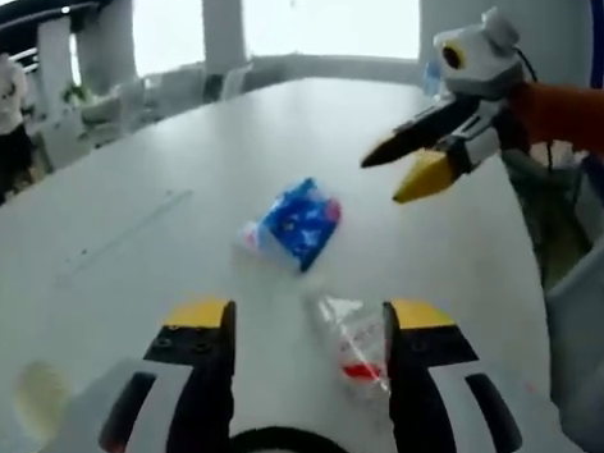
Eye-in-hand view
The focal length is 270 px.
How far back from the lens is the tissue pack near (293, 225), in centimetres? About 33.8 centimetres
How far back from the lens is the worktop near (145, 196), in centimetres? About 45.0 centimetres
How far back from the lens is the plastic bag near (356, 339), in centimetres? About 16.5 centimetres
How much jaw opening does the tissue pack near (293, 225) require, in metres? About 0.082 metres
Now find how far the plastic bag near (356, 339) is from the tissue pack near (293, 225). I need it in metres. About 0.190 metres
